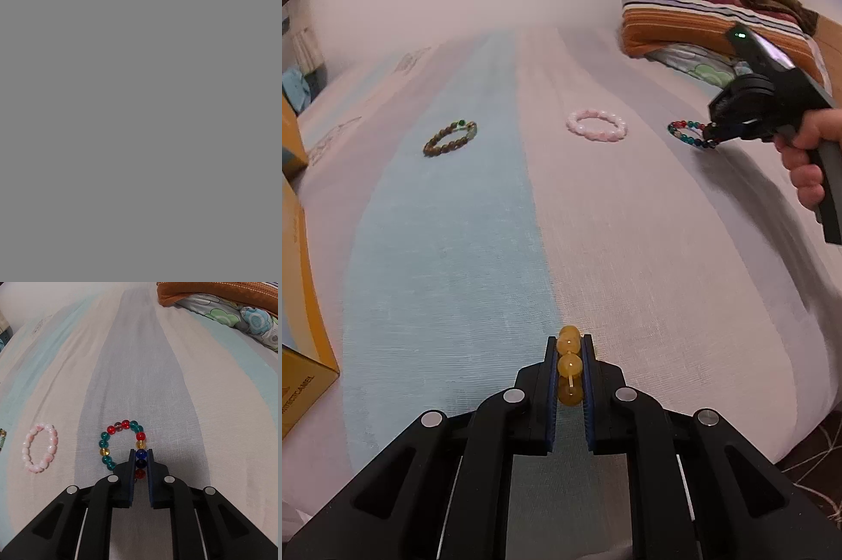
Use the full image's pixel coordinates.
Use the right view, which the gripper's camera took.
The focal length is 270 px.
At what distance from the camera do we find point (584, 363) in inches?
3.76

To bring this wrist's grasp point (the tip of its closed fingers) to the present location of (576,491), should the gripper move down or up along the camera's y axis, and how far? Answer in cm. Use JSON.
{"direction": "down", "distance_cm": 6.7}

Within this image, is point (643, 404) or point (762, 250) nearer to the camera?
point (643, 404)

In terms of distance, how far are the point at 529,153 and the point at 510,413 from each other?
21.9 centimetres

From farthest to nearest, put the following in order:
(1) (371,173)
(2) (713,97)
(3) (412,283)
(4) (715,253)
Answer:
(2) (713,97)
(1) (371,173)
(4) (715,253)
(3) (412,283)

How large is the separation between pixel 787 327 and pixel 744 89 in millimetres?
193

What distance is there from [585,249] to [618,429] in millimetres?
120

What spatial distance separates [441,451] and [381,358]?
0.102m

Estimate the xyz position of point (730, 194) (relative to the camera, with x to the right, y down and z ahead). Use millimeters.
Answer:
(168, -86, 215)

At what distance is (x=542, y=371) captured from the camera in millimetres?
90

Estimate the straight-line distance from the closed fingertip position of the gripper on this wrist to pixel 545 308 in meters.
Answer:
0.029

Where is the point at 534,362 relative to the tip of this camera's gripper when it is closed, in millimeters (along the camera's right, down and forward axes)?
(-17, 6, 1)

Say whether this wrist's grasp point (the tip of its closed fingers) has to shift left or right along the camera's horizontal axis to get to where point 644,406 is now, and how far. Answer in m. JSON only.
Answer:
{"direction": "right", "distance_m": 0.021}

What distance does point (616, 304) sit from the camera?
5.90 inches

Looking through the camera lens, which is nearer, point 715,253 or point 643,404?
point 643,404

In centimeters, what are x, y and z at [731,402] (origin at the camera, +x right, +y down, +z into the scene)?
(10.0, 7.3, 12.0)

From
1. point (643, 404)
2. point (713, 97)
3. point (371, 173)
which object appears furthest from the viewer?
point (713, 97)

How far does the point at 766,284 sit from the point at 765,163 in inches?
9.39

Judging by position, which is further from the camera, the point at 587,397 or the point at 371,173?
the point at 371,173

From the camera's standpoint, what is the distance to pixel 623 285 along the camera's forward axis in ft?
0.514

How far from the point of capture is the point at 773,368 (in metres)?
0.130

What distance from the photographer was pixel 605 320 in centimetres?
14.5

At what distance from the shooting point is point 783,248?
18.5 centimetres

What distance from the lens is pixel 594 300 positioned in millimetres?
150

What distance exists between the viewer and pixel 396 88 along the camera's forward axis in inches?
16.77

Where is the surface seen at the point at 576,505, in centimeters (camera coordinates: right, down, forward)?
(0.6, 11.0, 9.5)

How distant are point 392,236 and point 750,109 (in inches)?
12.39
